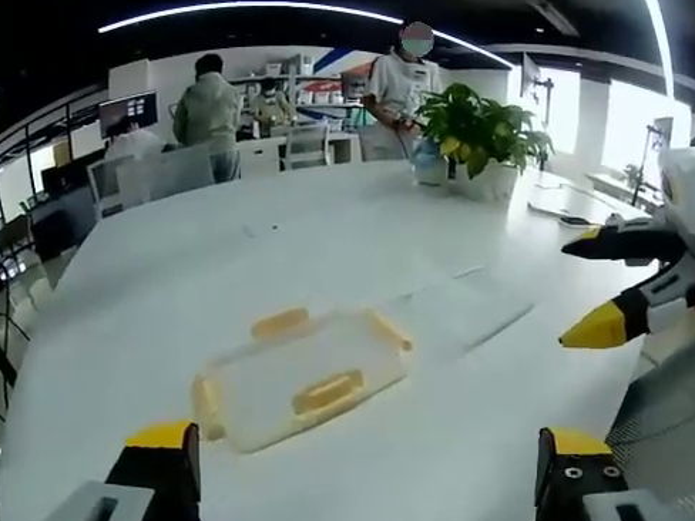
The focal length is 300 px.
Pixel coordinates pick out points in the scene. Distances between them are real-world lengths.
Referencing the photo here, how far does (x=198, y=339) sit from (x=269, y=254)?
0.208 meters

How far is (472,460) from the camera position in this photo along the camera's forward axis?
168 mm

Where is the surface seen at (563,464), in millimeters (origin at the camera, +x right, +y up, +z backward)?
(67, -63, -60)

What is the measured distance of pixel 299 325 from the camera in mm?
315

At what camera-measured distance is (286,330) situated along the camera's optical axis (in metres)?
0.306

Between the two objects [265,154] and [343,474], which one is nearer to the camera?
[343,474]

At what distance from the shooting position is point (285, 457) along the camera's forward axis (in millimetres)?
179

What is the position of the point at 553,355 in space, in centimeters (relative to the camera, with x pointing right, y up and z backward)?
(21.7, -9.6, -25.3)

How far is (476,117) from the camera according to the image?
686 millimetres

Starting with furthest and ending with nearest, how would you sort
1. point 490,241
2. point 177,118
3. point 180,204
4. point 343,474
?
point 177,118
point 180,204
point 490,241
point 343,474

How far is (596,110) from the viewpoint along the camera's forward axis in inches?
120.98

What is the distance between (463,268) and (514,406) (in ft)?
0.812

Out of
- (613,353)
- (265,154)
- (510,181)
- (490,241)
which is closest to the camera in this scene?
(613,353)

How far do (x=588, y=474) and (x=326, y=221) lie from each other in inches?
23.04

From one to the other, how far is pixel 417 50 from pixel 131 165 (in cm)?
172.9

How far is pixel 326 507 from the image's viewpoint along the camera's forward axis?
14.4 centimetres

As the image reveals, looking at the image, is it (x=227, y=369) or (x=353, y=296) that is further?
(x=353, y=296)

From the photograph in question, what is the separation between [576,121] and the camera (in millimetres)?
3448

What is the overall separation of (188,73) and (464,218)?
5063mm

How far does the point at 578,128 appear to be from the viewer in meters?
3.425

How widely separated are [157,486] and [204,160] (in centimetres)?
155.2

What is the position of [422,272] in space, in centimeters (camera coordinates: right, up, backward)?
(10.4, -1.6, -41.2)

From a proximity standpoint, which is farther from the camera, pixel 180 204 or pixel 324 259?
pixel 180 204
